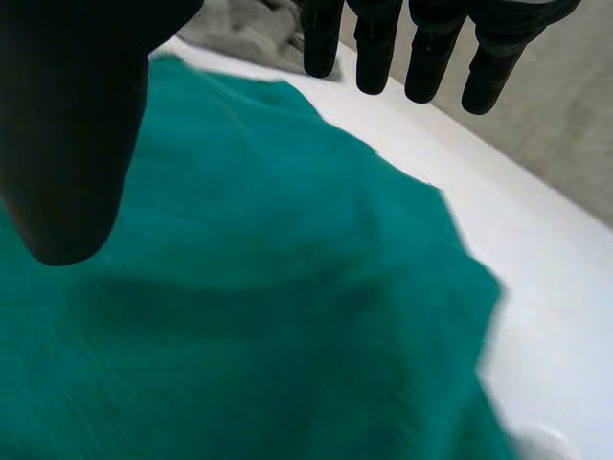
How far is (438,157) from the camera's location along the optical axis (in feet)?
1.655

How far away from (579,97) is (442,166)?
11.12 inches

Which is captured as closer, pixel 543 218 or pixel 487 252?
pixel 487 252

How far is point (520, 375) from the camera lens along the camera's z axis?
0.806 feet

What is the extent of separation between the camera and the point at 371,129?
484 millimetres

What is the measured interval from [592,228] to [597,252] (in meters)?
0.089

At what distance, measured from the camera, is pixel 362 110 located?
53.3 centimetres

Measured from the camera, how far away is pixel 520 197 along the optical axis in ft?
1.676

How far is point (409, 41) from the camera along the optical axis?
750 mm

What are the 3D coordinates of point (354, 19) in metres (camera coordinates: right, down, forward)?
(0.114, -0.459, 0.830)

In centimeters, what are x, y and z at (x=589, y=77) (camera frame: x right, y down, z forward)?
(42.5, -22.2, 55.5)

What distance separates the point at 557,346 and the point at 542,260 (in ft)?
0.420

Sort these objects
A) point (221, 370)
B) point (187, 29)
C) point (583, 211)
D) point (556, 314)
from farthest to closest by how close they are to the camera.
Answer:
point (583, 211)
point (187, 29)
point (556, 314)
point (221, 370)

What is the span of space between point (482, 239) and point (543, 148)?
1.166 ft

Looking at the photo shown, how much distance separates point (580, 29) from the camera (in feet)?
1.813

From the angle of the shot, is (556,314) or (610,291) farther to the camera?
(610,291)

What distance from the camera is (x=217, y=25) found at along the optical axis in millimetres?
540

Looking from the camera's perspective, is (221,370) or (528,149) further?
(528,149)

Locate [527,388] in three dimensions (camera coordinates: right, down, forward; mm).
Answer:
(143, 103, 239)

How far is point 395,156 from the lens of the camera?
0.446 metres

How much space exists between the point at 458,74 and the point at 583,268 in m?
0.433

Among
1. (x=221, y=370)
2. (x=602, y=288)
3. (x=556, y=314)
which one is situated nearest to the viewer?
(x=221, y=370)

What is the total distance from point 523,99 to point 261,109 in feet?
1.688
